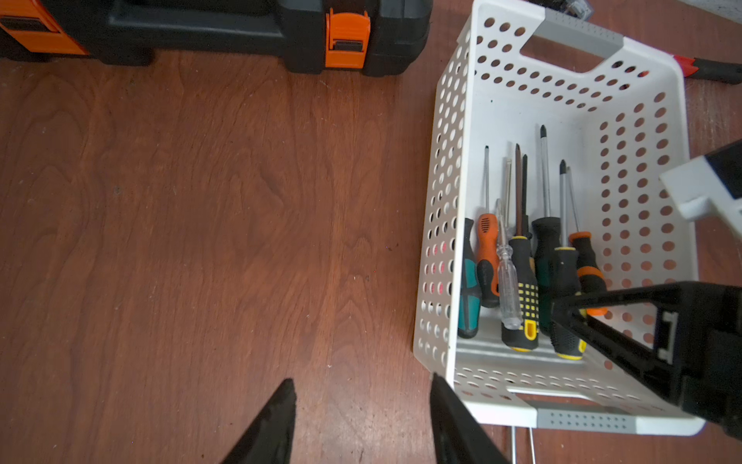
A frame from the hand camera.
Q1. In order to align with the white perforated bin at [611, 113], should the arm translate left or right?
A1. right

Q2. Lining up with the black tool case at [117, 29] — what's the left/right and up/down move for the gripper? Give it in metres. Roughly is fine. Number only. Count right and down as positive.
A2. (-0.18, -0.13)

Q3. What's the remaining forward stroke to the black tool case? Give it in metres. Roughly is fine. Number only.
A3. 0.17

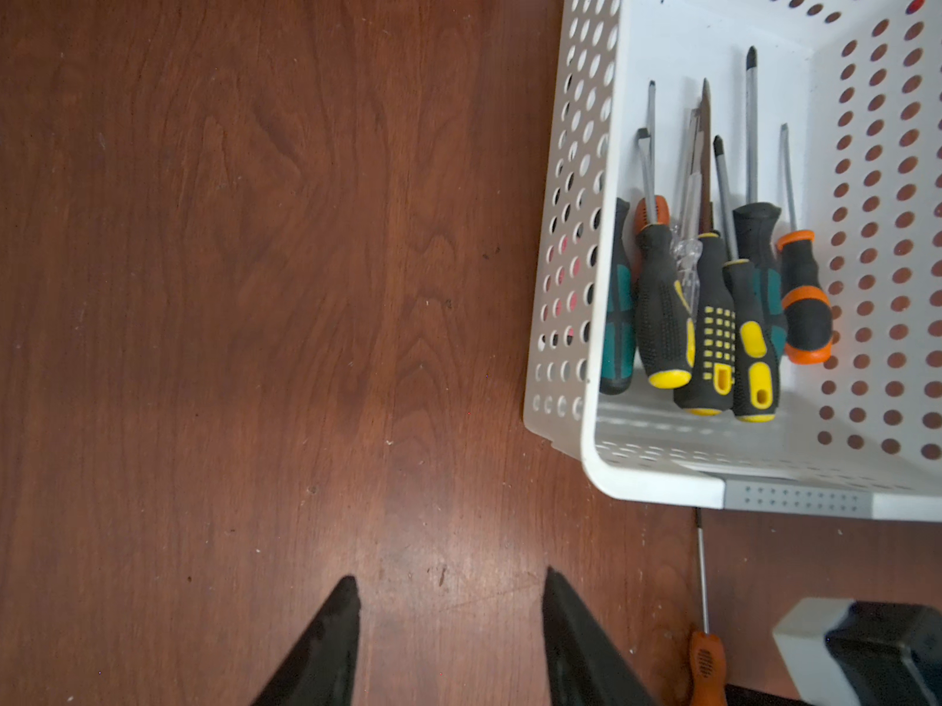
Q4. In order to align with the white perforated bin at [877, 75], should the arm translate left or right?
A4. right

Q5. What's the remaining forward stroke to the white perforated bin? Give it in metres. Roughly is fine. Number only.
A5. 0.23

